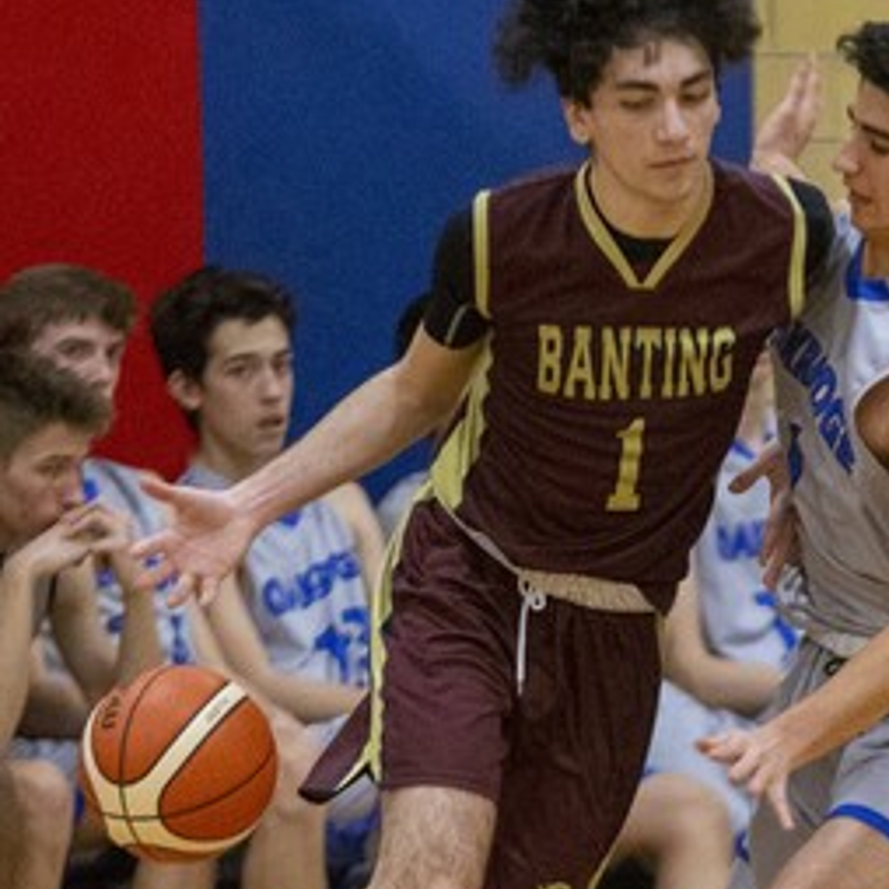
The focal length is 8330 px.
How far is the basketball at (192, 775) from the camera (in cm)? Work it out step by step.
Endpoints: (180, 664), (180, 863)
Physical span ≈ 28.2 cm
Apparent span = 863 - 664 = 199 px
Depth = focal length * physical span / apparent span = 8330 * 28.2 / 199 = 1180.4 cm
